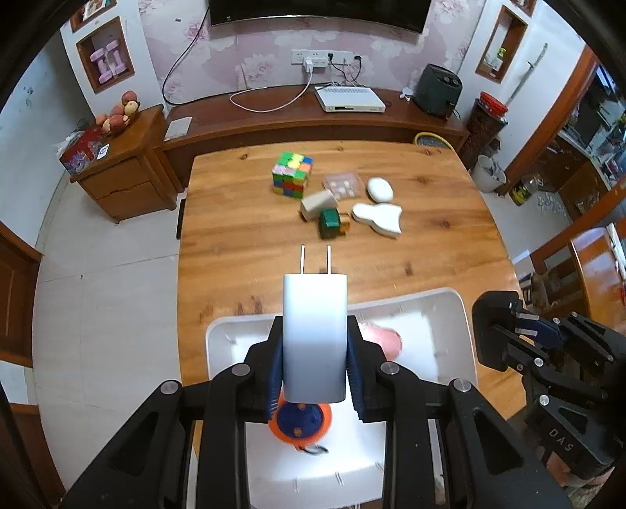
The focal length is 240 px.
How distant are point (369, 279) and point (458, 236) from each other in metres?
0.219

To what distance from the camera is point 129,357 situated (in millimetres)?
820

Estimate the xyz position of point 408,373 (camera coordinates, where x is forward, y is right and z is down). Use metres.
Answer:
(0.071, 0.032, 0.038)

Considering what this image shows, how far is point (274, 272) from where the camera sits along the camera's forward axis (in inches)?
13.90

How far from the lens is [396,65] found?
3.298 feet

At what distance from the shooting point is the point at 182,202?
45.71 inches

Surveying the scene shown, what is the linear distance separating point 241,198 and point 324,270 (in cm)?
19.5

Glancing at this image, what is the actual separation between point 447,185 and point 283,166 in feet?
1.191

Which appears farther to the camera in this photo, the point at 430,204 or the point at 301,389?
the point at 430,204

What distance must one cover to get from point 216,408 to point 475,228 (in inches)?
20.91

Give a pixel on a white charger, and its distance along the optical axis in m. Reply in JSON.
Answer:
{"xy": [314, 336], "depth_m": 0.091}

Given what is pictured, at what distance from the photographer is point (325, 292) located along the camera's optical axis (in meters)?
0.094

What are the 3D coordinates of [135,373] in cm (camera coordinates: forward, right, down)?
(79.5, -82.3, 51.5)

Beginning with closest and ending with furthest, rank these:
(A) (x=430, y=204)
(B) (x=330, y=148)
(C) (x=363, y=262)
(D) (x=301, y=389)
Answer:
(D) (x=301, y=389) → (C) (x=363, y=262) → (A) (x=430, y=204) → (B) (x=330, y=148)

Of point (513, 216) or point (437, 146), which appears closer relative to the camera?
point (437, 146)

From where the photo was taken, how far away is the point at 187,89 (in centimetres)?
94.1

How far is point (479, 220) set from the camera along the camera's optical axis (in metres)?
0.434

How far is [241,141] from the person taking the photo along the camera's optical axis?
0.998 meters
